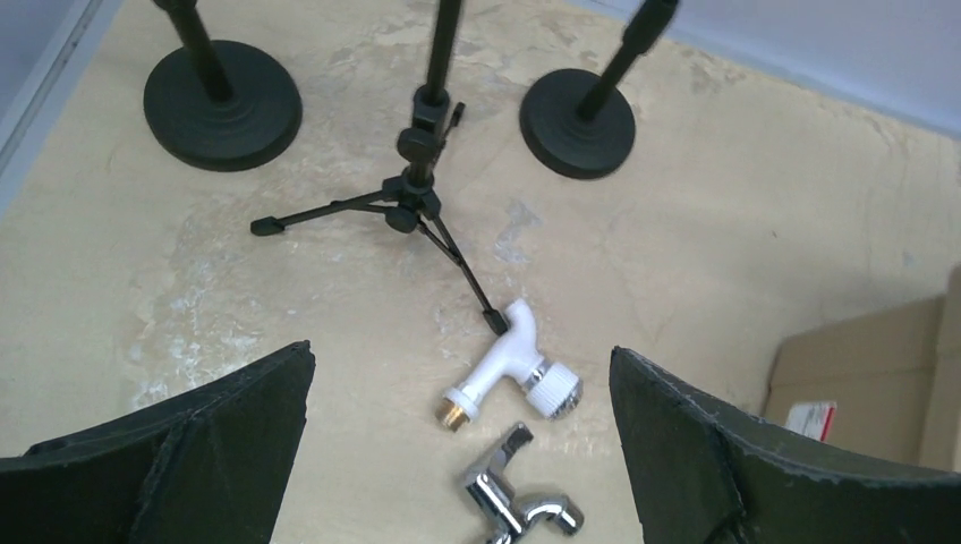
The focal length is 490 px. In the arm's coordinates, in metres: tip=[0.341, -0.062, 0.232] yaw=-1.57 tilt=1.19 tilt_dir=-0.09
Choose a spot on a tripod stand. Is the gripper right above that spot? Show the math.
Tripod stand: pixel (405, 192)
Going straight down, the gripper lands at: (410, 409)
Gap right in the image ~ -0.016 m
Gap up in the image ~ 0.133 m
Image right, in the arm's axes = (cos(yaw), sin(yaw)) = (cos(-1.57), sin(-1.57)) = (0.001, -1.000)
Image up, in the arm's axes = (-sin(yaw), cos(yaw)) = (1.000, 0.001)
Move = gap right * image right + gap up * image up = -0.016 * (0.001, -1.000) + 0.133 * (1.000, 0.001) = (0.133, 0.016) m
New position = tip + move = (0.341, -0.062) + (0.133, 0.016) = (0.474, -0.046) m
Length of the move = sqrt(0.133**2 + 0.016**2) = 0.134 m
Lined up (within 0.02 m)? 0.134 >= 0.02, so no
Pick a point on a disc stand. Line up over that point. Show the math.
Disc stand: pixel (221, 96)
Going straight down, the gripper lands at: (410, 409)
Gap right in the image ~ -0.154 m
Gap up in the image ~ 0.218 m
Image right, in the arm's axes = (cos(yaw), sin(yaw)) = (cos(-1.57), sin(-1.57)) = (0.001, -1.000)
Image up, in the arm's axes = (-sin(yaw), cos(yaw)) = (1.000, 0.001)
Move = gap right * image right + gap up * image up = -0.154 * (0.001, -1.000) + 0.218 * (1.000, 0.001) = (0.218, 0.154) m
New position = tip + move = (0.341, -0.062) + (0.218, 0.154) = (0.559, 0.092) m
Length of the move = sqrt(0.218**2 + 0.154**2) = 0.267 m
Already lined up (within 0.02 m)? 0.267 >= 0.02, so no
